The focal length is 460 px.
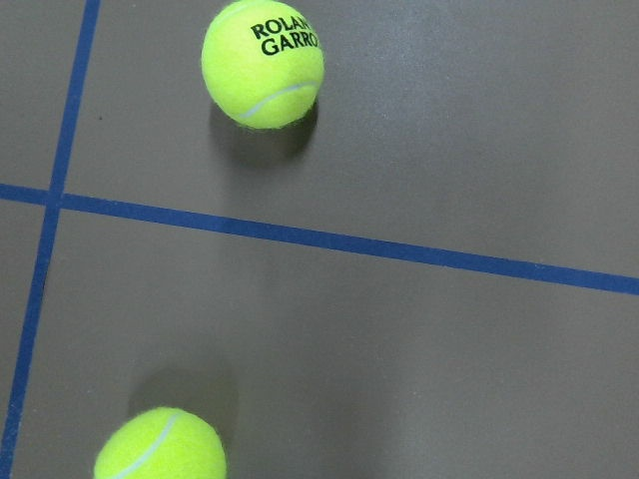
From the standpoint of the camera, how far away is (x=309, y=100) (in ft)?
0.842

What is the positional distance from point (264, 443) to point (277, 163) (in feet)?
0.575

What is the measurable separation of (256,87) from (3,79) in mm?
197

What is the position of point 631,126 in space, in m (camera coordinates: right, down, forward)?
(0.190, -0.068, 0.280)

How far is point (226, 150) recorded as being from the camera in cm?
29.6

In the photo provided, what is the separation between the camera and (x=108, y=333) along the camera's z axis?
0.295 metres

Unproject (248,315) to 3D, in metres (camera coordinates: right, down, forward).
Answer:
(-0.045, 0.049, 0.290)

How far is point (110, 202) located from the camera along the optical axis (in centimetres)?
30.0

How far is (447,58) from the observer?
0.290 m

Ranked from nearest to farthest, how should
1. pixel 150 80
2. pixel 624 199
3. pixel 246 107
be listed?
1. pixel 246 107
2. pixel 624 199
3. pixel 150 80

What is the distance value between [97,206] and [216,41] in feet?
0.450

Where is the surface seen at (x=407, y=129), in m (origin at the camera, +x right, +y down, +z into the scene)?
(0.055, -0.068, 0.289)

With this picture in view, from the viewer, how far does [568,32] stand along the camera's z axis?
0.286 m

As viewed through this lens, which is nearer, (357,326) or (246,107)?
(246,107)

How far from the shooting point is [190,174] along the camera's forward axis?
29.7cm

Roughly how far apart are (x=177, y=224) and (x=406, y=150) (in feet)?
0.503

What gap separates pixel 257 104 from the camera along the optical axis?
0.244m

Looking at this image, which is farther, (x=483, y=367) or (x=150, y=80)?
(x=150, y=80)

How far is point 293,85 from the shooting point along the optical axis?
0.241 metres

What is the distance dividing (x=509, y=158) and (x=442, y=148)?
0.041 metres

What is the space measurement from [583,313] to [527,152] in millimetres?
103

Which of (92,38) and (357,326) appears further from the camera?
(92,38)

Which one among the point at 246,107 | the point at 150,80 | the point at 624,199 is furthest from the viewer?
the point at 150,80
